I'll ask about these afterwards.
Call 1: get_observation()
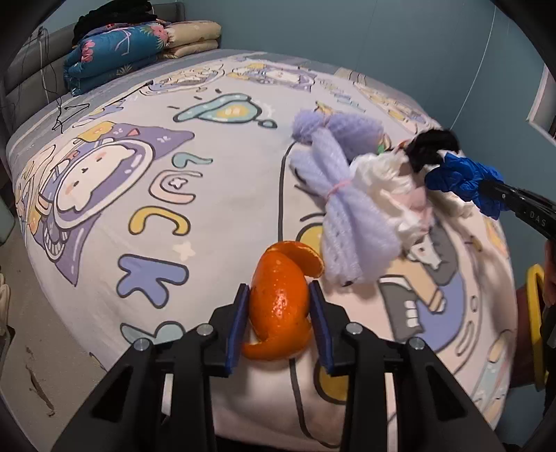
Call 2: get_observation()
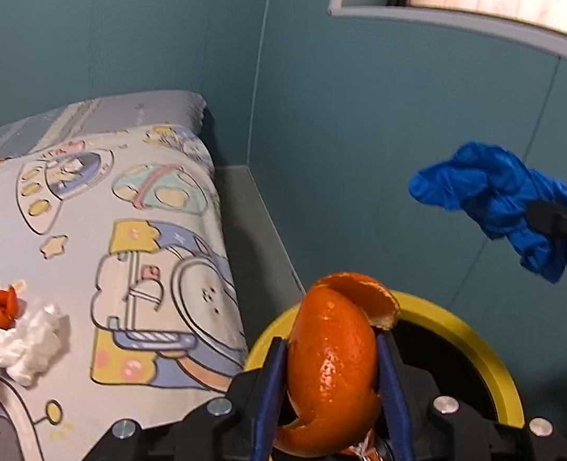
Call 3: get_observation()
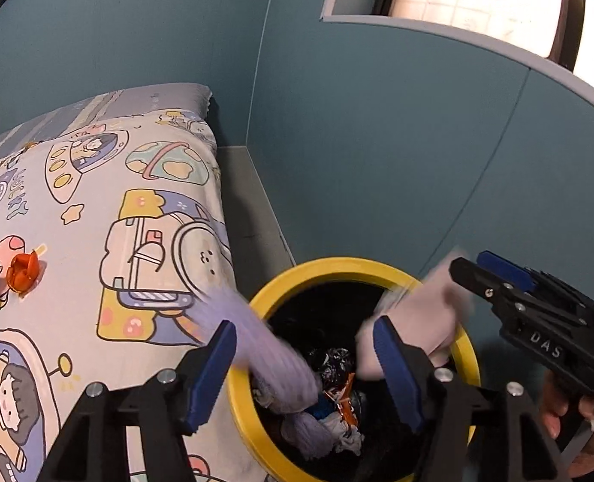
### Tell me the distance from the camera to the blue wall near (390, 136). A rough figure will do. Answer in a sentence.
The distance from the camera to the blue wall near (390, 136) is 46cm.

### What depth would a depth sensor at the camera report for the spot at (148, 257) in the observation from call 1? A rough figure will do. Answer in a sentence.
Relative to the camera, the spot at (148, 257) in the observation from call 1 sits at a depth of 14cm.

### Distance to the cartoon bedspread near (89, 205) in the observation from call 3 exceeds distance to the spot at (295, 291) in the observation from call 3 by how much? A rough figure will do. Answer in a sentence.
The cartoon bedspread near (89, 205) in the observation from call 3 sits deeper in the scene than the spot at (295, 291) in the observation from call 3, by 5cm.

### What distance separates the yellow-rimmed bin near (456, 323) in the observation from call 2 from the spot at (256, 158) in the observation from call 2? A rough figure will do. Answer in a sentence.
The Euclidean distance from the yellow-rimmed bin near (456, 323) in the observation from call 2 to the spot at (256, 158) in the observation from call 2 measures 141cm.

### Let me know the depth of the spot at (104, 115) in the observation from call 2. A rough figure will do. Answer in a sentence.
The estimated depth of the spot at (104, 115) in the observation from call 2 from the camera is 106cm.

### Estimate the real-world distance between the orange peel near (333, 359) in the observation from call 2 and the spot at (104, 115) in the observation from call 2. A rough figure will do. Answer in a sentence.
Between the orange peel near (333, 359) in the observation from call 2 and the spot at (104, 115) in the observation from call 2, the distance is 130cm.

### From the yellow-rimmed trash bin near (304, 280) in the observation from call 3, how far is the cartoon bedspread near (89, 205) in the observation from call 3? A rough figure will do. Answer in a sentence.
The direct distance between the yellow-rimmed trash bin near (304, 280) in the observation from call 3 and the cartoon bedspread near (89, 205) in the observation from call 3 works out to 36cm.

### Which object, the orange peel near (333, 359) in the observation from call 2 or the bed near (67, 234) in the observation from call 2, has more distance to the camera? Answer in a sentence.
Out of the orange peel near (333, 359) in the observation from call 2 and the bed near (67, 234) in the observation from call 2, the one further from the camera is the bed.

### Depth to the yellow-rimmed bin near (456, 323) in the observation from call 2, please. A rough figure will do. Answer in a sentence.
The distance from the camera to the yellow-rimmed bin near (456, 323) in the observation from call 2 is 31cm.

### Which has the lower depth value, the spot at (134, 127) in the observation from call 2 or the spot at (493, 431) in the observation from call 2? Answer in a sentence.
Weighing the spot at (134, 127) in the observation from call 2 against the spot at (493, 431) in the observation from call 2 for camera distance, the nearer is the spot at (493, 431) in the observation from call 2.

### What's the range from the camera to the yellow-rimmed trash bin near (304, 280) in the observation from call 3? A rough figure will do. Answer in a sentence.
Looking through the camera, the yellow-rimmed trash bin near (304, 280) in the observation from call 3 is about 28cm away.

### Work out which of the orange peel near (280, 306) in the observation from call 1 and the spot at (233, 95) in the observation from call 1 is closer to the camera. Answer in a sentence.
Looking at the orange peel near (280, 306) in the observation from call 1 and the spot at (233, 95) in the observation from call 1, the camera sits closer to the orange peel near (280, 306) in the observation from call 1.

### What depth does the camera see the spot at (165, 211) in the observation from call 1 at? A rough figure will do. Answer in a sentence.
The spot at (165, 211) in the observation from call 1 is at a depth of 16cm.

